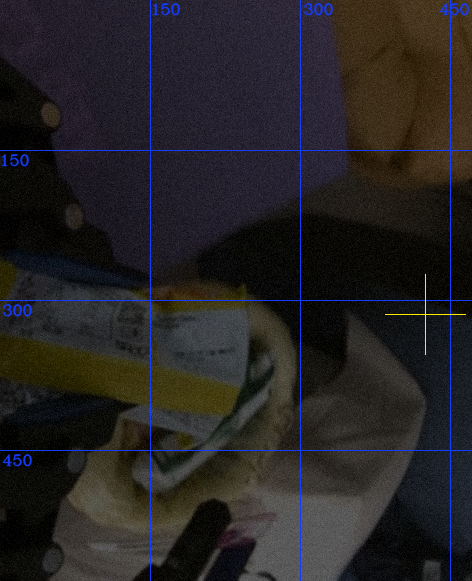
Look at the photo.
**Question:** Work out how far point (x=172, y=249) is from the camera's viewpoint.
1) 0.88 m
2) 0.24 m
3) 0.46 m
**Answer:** 2

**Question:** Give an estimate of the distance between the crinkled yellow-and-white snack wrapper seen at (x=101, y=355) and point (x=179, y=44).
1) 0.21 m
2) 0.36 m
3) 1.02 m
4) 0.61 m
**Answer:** 1

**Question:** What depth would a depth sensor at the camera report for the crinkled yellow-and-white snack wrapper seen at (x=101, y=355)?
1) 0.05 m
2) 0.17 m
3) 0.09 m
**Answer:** 3

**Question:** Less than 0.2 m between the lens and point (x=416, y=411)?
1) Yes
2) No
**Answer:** 2

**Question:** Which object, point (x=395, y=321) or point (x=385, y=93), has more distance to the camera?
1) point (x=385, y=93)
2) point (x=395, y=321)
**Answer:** 2

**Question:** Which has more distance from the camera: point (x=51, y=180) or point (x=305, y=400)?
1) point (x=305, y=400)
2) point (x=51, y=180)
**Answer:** 1

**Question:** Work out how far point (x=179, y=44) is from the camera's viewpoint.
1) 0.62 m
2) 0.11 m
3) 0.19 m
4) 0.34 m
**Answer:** 3

